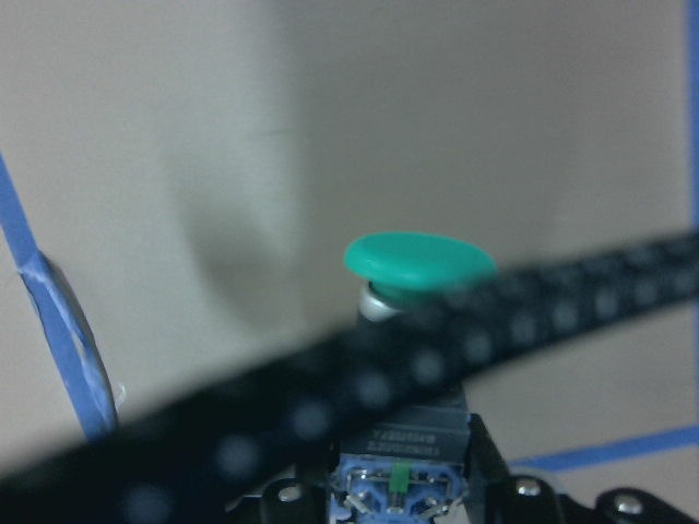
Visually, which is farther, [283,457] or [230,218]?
[230,218]

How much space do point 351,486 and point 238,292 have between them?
0.086m

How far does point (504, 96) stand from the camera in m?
0.170

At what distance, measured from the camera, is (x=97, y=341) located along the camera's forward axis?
0.191m

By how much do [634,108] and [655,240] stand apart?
0.048 metres

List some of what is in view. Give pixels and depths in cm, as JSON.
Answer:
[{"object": "green button", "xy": [421, 263], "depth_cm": 14.2}]

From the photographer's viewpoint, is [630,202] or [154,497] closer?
[154,497]

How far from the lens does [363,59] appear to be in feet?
0.545

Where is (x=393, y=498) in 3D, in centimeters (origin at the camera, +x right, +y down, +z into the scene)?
(0.9, 5.1, 11.0)

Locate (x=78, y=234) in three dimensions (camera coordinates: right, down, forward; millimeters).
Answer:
(-97, -11, 180)

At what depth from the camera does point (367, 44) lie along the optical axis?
0.541ft

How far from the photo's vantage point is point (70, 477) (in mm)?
109

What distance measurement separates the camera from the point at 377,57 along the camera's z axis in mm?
166

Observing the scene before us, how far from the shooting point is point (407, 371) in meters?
0.135

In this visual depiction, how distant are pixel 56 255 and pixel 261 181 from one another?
0.079 metres

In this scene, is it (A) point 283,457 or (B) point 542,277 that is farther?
(B) point 542,277

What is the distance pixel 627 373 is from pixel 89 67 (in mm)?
225

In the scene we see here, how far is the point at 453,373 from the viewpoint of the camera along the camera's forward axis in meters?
0.142
